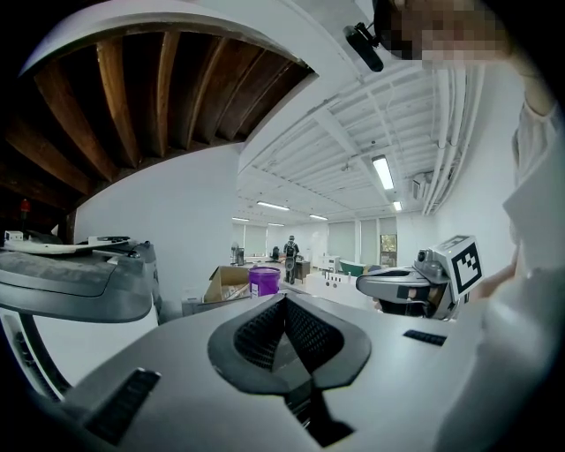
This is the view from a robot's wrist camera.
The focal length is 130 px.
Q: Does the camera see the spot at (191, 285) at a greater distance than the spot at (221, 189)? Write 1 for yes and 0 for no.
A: 0
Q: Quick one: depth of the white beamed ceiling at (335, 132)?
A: The camera is 1.28 meters from the white beamed ceiling at (335, 132).
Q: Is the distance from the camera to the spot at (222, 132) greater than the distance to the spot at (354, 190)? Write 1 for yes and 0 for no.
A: 0
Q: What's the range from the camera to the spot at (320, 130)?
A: Depth: 1.48 meters.
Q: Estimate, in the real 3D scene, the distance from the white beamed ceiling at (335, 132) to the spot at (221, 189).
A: Just about 1.51 meters.
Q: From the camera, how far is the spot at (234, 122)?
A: Roughly 1.15 meters from the viewpoint.
